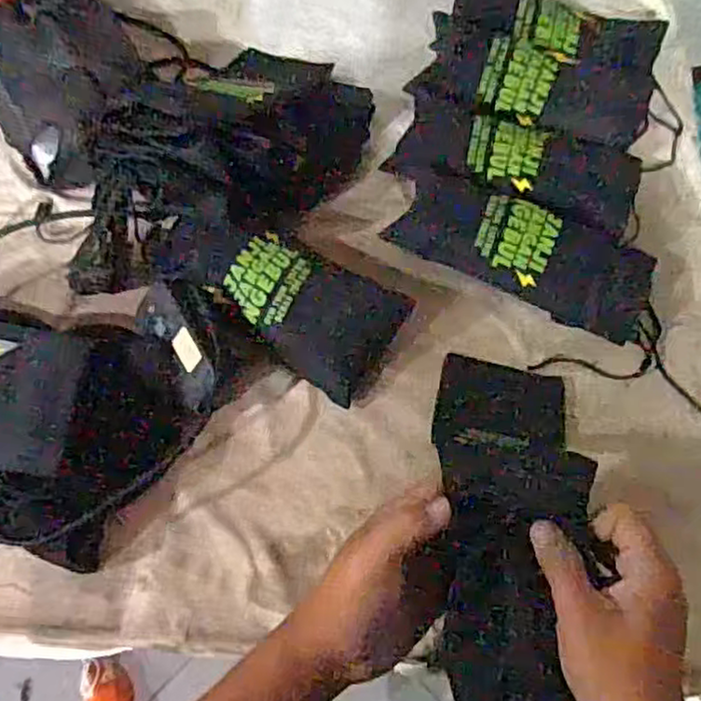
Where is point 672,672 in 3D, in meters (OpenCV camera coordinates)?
(0.159, 0.159, 0.341)

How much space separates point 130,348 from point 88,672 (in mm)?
934

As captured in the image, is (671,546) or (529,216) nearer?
(671,546)

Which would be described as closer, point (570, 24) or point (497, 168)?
point (497, 168)

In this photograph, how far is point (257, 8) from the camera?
2.300ft

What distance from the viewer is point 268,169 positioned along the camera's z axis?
57.9 cm

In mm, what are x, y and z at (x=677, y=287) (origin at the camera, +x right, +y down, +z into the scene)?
(267, -51, 565)

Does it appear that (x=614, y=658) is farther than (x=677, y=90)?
No

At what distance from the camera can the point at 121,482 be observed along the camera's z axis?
0.510 metres

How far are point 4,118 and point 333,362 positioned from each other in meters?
0.378

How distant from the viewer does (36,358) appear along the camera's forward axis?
20.56 inches

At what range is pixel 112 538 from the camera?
19.60 inches

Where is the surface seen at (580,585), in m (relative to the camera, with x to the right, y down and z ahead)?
(0.121, 0.124, 0.365)

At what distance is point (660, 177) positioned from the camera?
598 millimetres

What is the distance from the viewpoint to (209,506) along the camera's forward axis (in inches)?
19.97

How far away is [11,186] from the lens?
622 mm

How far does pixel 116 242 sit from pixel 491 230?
0.311 metres

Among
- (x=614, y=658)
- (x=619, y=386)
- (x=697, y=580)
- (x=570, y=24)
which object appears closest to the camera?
(x=614, y=658)

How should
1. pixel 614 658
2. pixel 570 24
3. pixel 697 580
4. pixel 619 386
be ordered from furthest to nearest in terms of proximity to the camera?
pixel 570 24
pixel 619 386
pixel 697 580
pixel 614 658

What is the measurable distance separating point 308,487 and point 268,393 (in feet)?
0.256

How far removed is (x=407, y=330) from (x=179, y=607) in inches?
10.28

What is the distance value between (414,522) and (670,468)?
254mm

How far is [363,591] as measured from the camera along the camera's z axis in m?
0.349
